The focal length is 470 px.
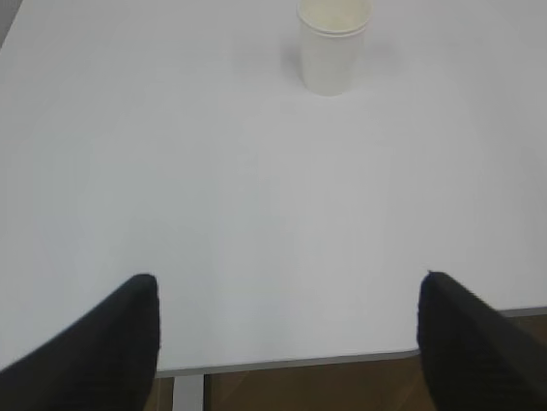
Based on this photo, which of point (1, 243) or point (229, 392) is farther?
point (229, 392)

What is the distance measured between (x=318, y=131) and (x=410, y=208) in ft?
0.394

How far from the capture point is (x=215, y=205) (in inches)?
16.62

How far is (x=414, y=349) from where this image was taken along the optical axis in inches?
13.80

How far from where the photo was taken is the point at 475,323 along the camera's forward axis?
9.1cm

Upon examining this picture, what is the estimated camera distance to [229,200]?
425 millimetres

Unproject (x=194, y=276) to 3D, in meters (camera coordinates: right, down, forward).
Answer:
(-0.063, 0.056, 0.385)

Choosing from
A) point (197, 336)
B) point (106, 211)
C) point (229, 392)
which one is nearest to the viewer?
point (197, 336)

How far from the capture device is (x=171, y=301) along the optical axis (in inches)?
14.67

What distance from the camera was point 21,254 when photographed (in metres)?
0.398

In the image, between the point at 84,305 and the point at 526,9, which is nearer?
the point at 84,305

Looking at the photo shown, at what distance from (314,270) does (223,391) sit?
2.329 feet

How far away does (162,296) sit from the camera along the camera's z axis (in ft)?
1.229

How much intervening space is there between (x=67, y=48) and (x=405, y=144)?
39.5 cm

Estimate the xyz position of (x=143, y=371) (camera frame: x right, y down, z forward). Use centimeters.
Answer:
(-2.8, 3.6, 10.5)

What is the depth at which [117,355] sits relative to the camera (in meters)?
0.094

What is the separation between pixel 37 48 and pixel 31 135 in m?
0.138

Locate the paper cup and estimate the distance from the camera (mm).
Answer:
(333,42), 436 mm
